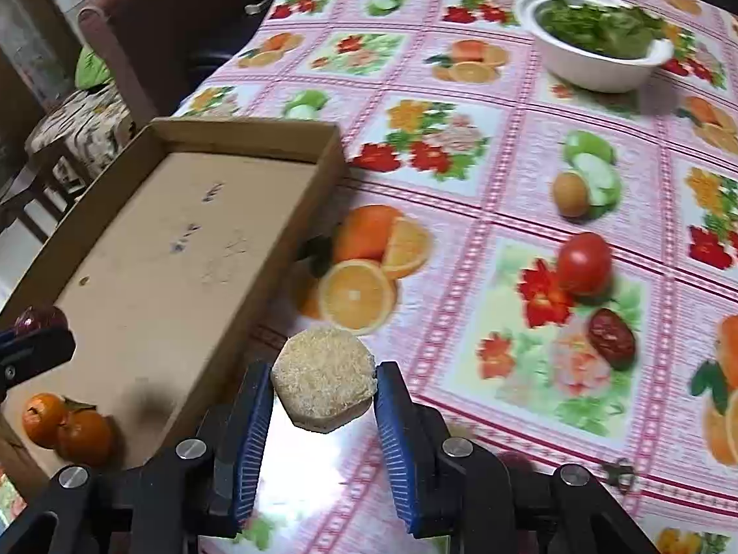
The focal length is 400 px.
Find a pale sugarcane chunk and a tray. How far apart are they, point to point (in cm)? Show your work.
Pale sugarcane chunk: at (325, 387), depth: about 11.1 cm
Tray: at (193, 252), depth: about 27.0 cm
Offset across the image: about 10.1 cm
Depth offset = 27.0 - 11.1 = 15.9 cm
Distance = sqrt(offset across the image^2 + depth offset^2) = sqrt(10.1^2 + 15.9^2) = 18.8 cm
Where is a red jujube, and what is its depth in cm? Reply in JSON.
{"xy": [613, 333], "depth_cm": 15.0}
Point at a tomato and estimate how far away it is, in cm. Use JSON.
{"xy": [585, 263], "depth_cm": 16.5}
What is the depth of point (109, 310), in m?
0.260
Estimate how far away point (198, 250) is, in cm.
26.9
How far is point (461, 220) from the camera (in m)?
0.232
